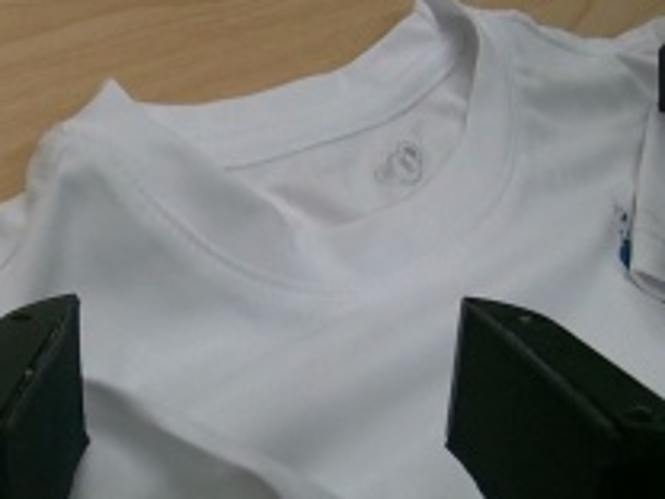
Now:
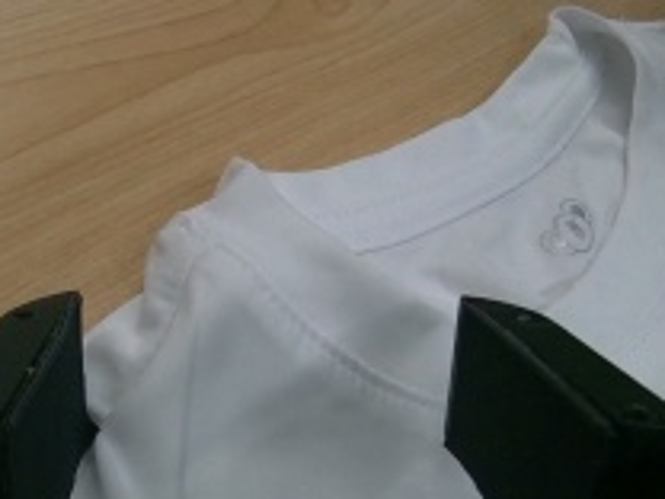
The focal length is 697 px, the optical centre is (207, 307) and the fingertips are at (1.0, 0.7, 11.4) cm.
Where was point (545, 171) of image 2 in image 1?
[391, 121]
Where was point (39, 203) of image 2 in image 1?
out of view
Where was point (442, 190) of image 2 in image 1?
[296, 126]
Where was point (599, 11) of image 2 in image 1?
out of view
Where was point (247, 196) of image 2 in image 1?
[122, 117]
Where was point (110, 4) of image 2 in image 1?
out of view
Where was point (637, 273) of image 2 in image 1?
[454, 203]
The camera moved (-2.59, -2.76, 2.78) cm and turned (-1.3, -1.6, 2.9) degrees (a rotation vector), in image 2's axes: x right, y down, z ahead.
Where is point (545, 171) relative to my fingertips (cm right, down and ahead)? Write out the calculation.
Match in image 1: (391, 121)
Lens distortion: small
Without the rotation = (391, 121) rotated by (1.3, 1.6, -2.9) degrees = (403, 93)
Shift in x = 403 - 545 = -142 px
Pixels from centre = 403 - 207 = 196 px
Depth = (focal length · move right - pixels from centre · move ahead) / shift = (697 · (-2.59) - 196 · 2.78) / (-142) = (-1805.23 - 544.88) / (-142) = -2350.11 / (-142) = 16.6 cm
Right of the camera = (x - centre x) · depth / focal length = (545 - 207) · 16.6 / 697 = 8.0 cm
Down from the camera = (y - centre y) · depth / focal length = (171 - 307) · 16.6 / 697 = -3.2 cm
From the fingertips = (right, down, depth) - fingertips = (8.0, -3.2, 16.6) - (1.0, 0.7, 11.4) = (7.0, -3.9, 5.2) cm
If I closed now, would that point be between the fingertips? no
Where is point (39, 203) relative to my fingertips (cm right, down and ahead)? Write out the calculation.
Match in image 1: out of view, so can't triangulate
Estimated depth ≈ 13.1 cm
Right of the camera = (x - centre x) · depth / focal length = (39 - 207) · 13.1 / 697 = -3.2 cm
Down from the camera = (y - centre y) · depth / focal length = (203 - 307) · 13.1 / 697 = -2.0 cm
From the fingertips = (right, down, depth) - fingertips = (-3.2, -2.0, 13.1) - (1.0, 0.7, 11.4) = (-4.2, -2.7, 1.7) cm
If I closed now, would that point be between the fingertips? no
